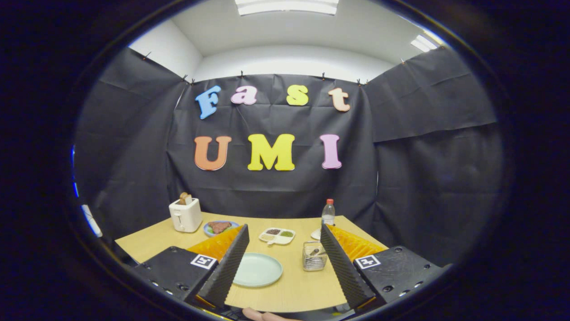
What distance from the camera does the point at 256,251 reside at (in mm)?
477

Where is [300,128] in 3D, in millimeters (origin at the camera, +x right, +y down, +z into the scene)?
(120, -290, 1127)

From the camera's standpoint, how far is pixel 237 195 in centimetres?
102.6

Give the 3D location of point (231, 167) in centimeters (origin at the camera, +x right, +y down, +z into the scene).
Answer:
(-40.7, 6.3, 105.1)

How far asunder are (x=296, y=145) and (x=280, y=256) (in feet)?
2.860

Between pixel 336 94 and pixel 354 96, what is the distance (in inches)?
7.25

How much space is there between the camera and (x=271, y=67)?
118.4 cm

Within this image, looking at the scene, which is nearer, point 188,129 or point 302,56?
point 188,129

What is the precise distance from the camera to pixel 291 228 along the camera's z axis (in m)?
0.734

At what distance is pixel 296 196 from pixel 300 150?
1.312 ft

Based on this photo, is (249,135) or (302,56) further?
(302,56)

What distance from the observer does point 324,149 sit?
3.616ft

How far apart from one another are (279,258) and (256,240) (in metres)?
0.180

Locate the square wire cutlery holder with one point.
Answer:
[314, 256]

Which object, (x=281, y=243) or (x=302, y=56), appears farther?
(x=302, y=56)

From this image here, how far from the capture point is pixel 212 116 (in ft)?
3.590

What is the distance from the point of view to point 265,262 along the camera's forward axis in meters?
0.378

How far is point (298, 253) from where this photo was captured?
1.549 ft
